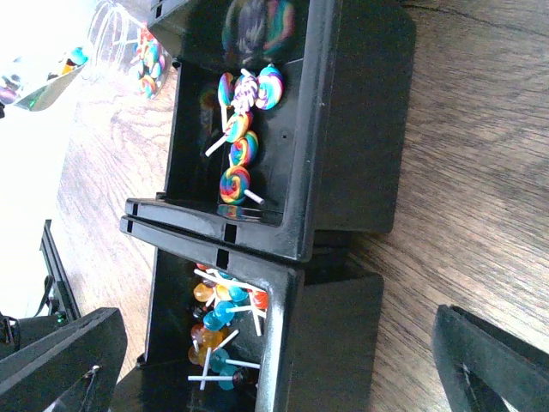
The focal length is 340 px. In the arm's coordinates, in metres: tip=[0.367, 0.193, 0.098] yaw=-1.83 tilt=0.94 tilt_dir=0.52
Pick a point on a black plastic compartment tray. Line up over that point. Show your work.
Black plastic compartment tray: at (322, 305)
Where the gripper would land: (293, 324)
Error right in the image: about -0.008 m, ignoring height (the point only appears right of the landing spot because of the viewpoint)
Error up in the image: about 0.003 m
Image right, in the arm's axes = (cos(yaw), sin(yaw)) = (cos(-1.83), sin(-1.83)) = (-0.256, -0.967)
Image up, in the arm's axes = (-sin(yaw), cos(yaw)) = (0.967, -0.256)
Move = error right * image right + error up * image up = -0.008 * (-0.256, -0.967) + 0.003 * (0.967, -0.256) = (0.005, 0.007) m
New position = tip + move = (0.367, 0.193) + (0.005, 0.007) = (0.372, 0.200) m
Distance to move = sqrt(0.005^2 + 0.007^2) = 0.009 m
Already lined up (within 0.02 m)? 0.009 < 0.02, so yes
